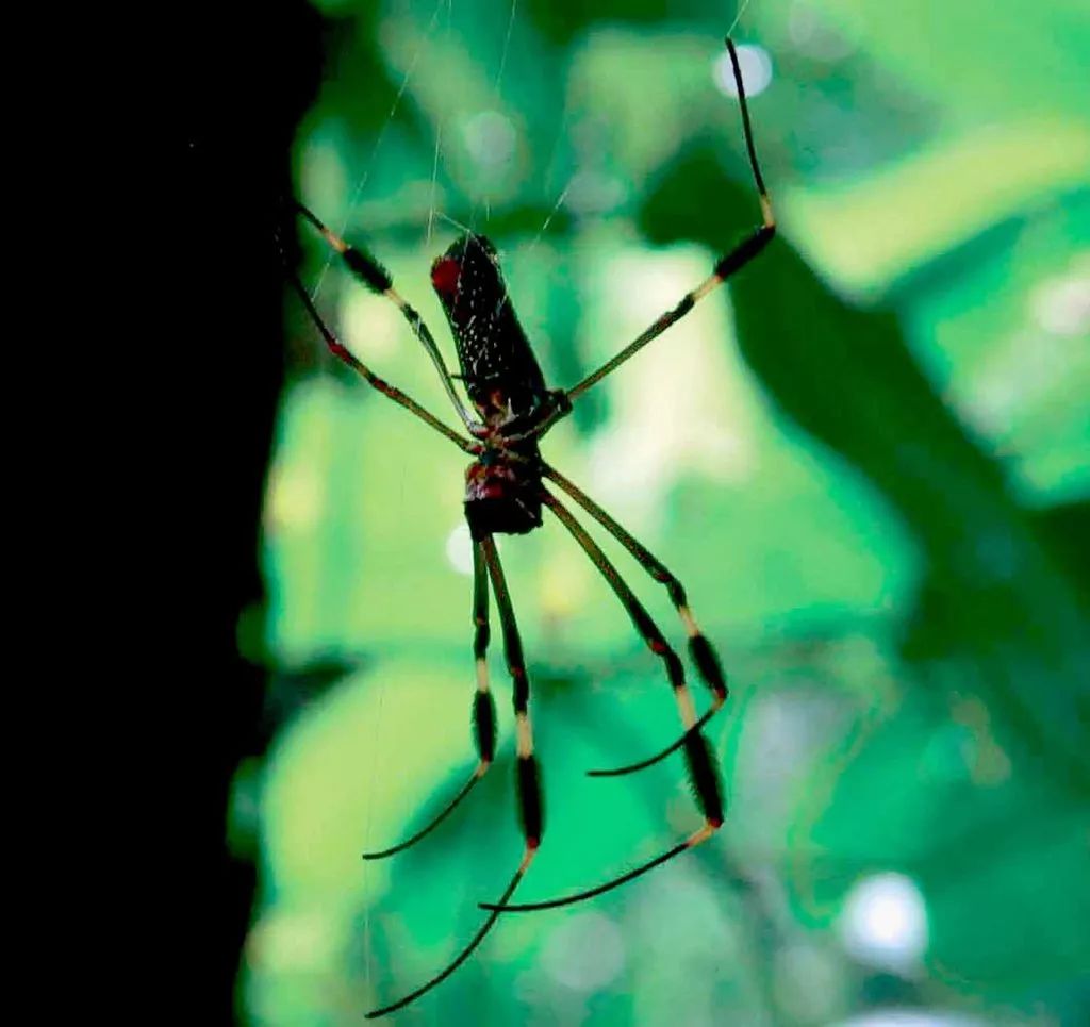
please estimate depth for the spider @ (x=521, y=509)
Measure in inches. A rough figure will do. 6 inches
